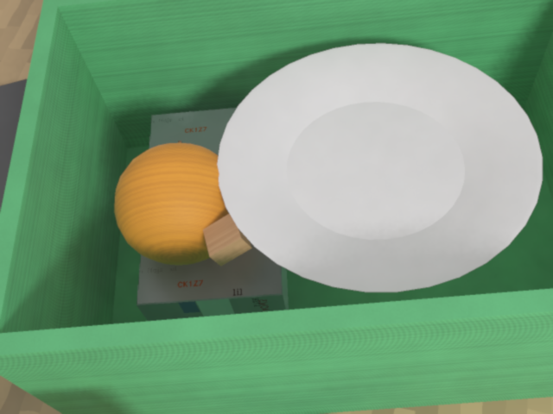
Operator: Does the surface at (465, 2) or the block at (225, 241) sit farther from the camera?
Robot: Probably the surface at (465, 2).
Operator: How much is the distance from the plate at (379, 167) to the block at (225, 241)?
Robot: The distance is about 11.1 cm.
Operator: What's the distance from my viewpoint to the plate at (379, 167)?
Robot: 41.1 cm, roughly.
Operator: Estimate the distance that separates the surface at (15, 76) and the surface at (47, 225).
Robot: My estimate is 32.1 cm.
